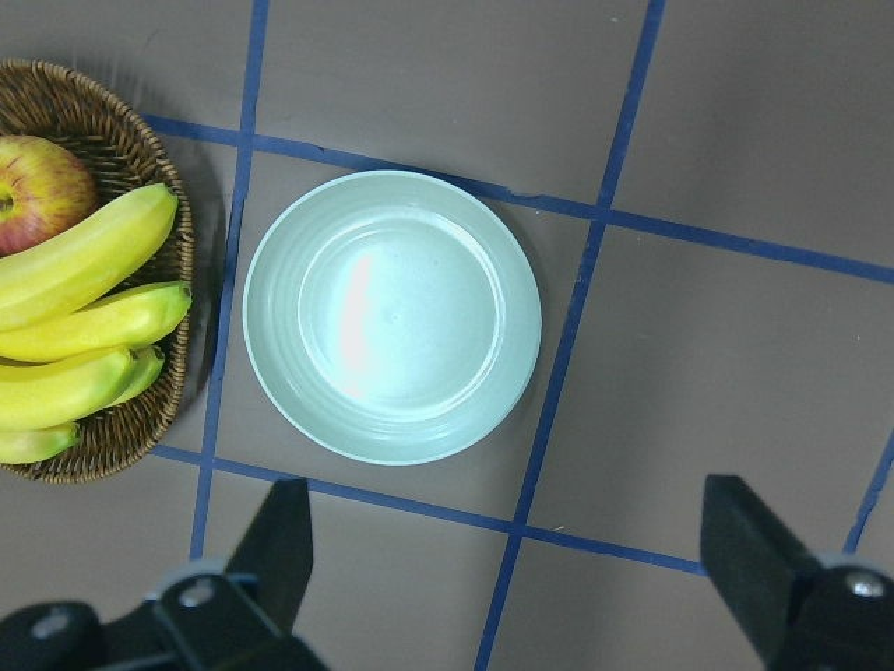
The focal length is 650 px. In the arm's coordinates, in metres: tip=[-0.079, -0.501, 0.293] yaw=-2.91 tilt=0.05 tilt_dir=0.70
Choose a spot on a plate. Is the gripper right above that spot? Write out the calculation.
Plate: pixel (393, 301)
Going straight down, the gripper lands at: (502, 295)
Offset right in the picture ≈ -0.074 m
Offset up in the picture ≈ -0.004 m
Picture right, in the arm's axes = (cos(yaw), sin(yaw)) = (cos(-2.91), sin(-2.91)) = (-0.973, -0.230)
Picture up, in the arm's axes = (-sin(yaw), cos(yaw)) = (0.230, -0.973)
Move = offset right * picture right + offset up * picture up = -0.074 * (-0.973, -0.230) + (-0.004) * (0.230, -0.973) = (0.071, 0.021) m
New position = tip + move = (-0.079, -0.501) + (0.071, 0.021) = (-0.008, -0.480) m
Distance to move = sqrt(0.071^2 + 0.021^2) = 0.074 m
Lined up (within 0.02 m)? 0.074 >= 0.02, so no
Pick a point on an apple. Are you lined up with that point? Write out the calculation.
Apple: pixel (48, 189)
Going straight down, the gripper lands at: (502, 295)
Offset right in the picture ≈ -0.263 m
Offset up in the picture ≈ 0.073 m
Picture right, in the arm's axes = (cos(yaw), sin(yaw)) = (cos(-2.91), sin(-2.91)) = (-0.973, -0.230)
Picture up, in the arm's axes = (-sin(yaw), cos(yaw)) = (0.230, -0.973)
Move = offset right * picture right + offset up * picture up = -0.263 * (-0.973, -0.230) + 0.073 * (0.230, -0.973) = (0.273, -0.011) m
New position = tip + move = (-0.079, -0.501) + (0.273, -0.011) = (0.194, -0.512) m
Distance to move = sqrt(0.273^2 + (-0.011)^2) = 0.273 m
Lined up (within 0.02 m)? 0.273 >= 0.02, so no
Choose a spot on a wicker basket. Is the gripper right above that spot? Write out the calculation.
Wicker basket: pixel (48, 101)
Going straight down, the gripper lands at: (502, 295)
Offset right in the picture ≈ -0.287 m
Offset up in the picture ≈ 0.127 m
Picture right, in the arm's axes = (cos(yaw), sin(yaw)) = (cos(-2.91), sin(-2.91)) = (-0.973, -0.230)
Picture up, in the arm's axes = (-sin(yaw), cos(yaw)) = (0.230, -0.973)
Move = offset right * picture right + offset up * picture up = -0.287 * (-0.973, -0.230) + 0.127 * (0.230, -0.973) = (0.308, -0.058) m
New position = tip + move = (-0.079, -0.501) + (0.308, -0.058) = (0.229, -0.559) m
Distance to move = sqrt(0.308^2 + (-0.058)^2) = 0.313 m
Lined up (within 0.02 m)? 0.313 >= 0.02, so no
